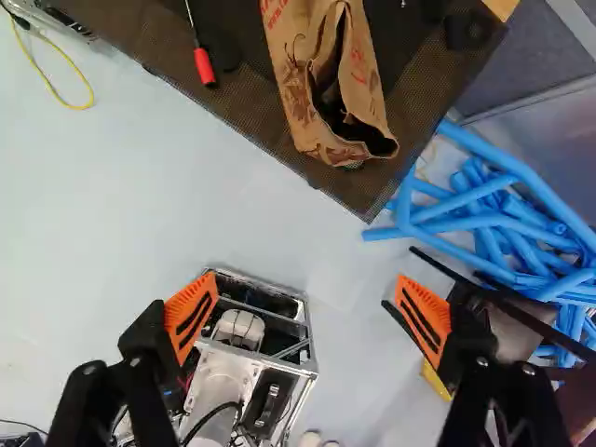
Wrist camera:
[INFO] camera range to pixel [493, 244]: 110.4 cm
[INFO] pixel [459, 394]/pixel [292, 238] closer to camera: pixel [459, 394]
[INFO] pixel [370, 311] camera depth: 130.6 cm
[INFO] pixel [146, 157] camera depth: 104.2 cm
